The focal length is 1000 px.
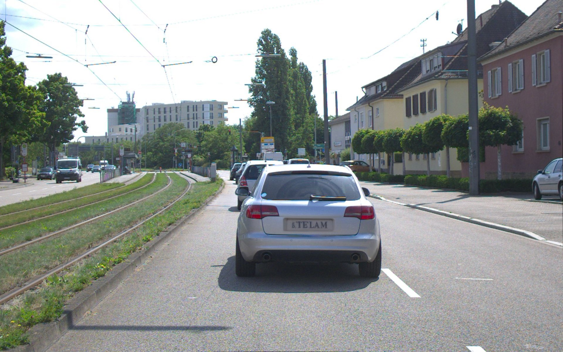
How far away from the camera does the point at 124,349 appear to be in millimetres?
8044

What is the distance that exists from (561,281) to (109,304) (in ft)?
19.2

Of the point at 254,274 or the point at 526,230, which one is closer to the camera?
the point at 254,274

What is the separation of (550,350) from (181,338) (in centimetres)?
306

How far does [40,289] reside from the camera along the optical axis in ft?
38.3

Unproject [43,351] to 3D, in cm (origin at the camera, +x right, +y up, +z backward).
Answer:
(-180, -135, -765)

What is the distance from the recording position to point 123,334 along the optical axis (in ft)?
28.5

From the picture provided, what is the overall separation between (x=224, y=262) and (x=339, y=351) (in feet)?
22.7

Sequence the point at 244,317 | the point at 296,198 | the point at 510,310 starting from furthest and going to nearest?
the point at 296,198 → the point at 510,310 → the point at 244,317

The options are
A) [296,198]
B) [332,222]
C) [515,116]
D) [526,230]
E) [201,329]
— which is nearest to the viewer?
[201,329]

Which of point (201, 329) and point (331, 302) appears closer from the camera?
point (201, 329)

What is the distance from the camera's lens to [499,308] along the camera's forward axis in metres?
10.5

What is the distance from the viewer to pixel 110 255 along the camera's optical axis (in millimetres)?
15114

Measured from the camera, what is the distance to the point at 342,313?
10066 millimetres

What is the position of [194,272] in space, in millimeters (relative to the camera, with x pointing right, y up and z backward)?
(-1145, -1342, -13562)

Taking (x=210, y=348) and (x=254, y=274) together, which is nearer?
(x=210, y=348)

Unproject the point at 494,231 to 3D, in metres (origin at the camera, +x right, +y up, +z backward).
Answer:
(4.55, -1.25, -21.25)

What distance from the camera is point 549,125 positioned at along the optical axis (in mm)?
44916

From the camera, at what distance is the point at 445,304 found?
10750mm

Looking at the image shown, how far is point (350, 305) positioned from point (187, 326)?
2.04 metres

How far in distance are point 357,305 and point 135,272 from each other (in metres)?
3.69

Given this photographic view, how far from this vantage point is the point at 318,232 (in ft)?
38.3

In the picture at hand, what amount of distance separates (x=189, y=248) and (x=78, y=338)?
27.9 feet
